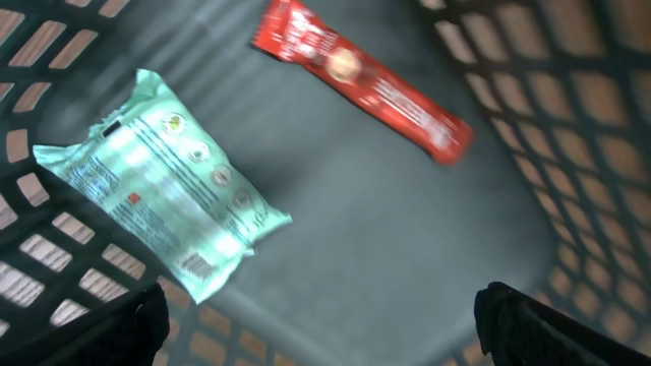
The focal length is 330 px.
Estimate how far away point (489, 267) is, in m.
0.288
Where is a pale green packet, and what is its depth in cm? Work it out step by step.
Location: (148, 168)
Edge pixels: (119, 224), (212, 138)
Span in the image = sqrt((212 - 119)^2 + (224 - 138)^2) = 127 px
True span ≈ 6.8 cm
Distance = focal length * true span / span in the image = 330 * 6.8 / 127 = 17.7 cm
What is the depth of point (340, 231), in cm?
24.7
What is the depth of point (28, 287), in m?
0.164
